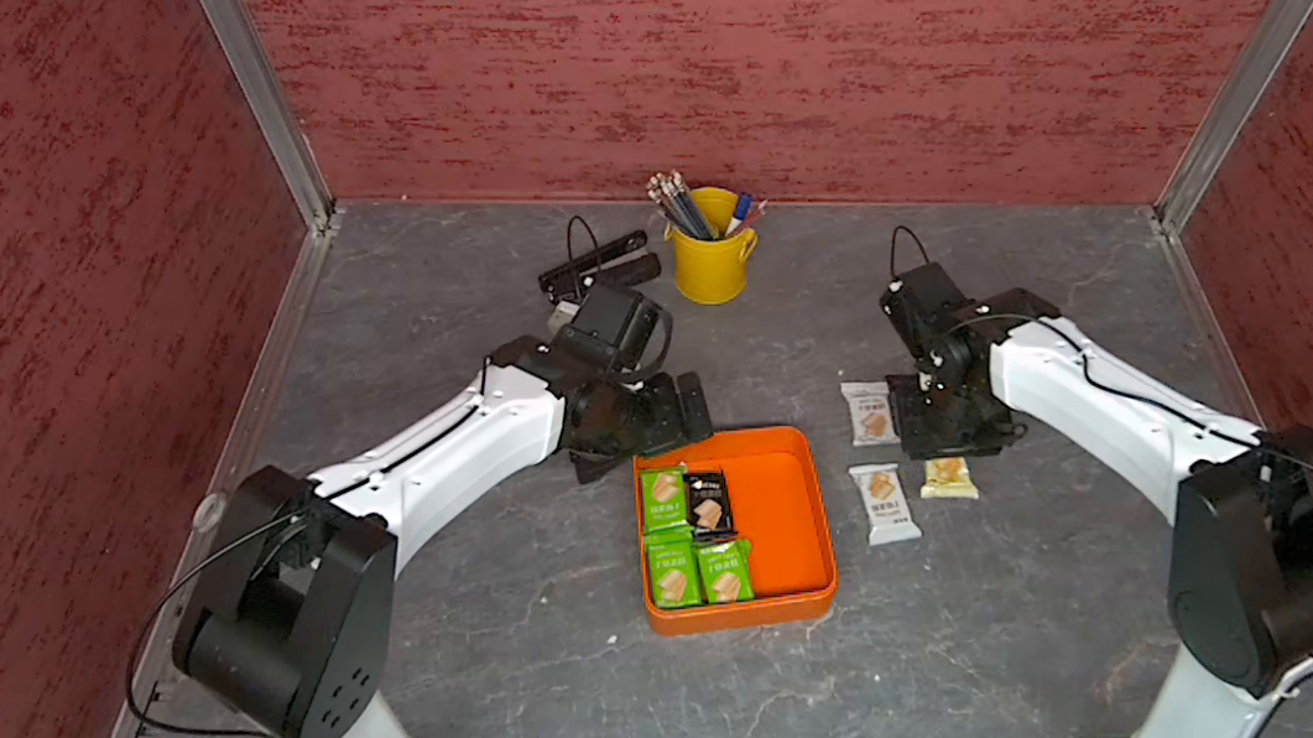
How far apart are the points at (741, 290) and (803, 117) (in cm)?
23.7
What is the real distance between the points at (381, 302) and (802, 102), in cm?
58.8
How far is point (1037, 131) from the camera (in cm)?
118.3
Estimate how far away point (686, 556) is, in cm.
88.7
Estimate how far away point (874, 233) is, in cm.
121.3
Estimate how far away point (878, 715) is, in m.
0.825
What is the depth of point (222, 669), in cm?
46.5
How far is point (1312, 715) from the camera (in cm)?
83.2
